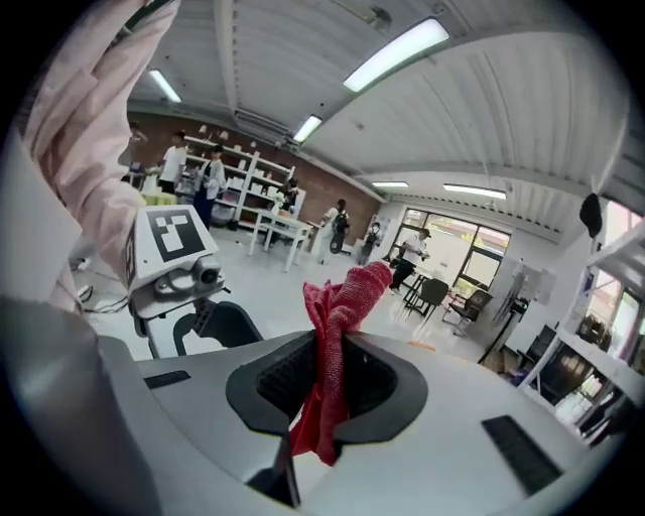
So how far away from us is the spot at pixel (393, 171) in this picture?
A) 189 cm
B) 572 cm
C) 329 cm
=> C
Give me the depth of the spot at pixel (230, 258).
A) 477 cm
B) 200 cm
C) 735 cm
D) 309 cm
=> B
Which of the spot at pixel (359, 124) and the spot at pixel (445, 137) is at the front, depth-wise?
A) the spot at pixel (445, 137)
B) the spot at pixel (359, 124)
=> A
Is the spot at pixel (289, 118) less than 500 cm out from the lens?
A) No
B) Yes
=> B
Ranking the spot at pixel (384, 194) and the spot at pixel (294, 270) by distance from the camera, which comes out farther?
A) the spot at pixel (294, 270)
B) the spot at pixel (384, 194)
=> B
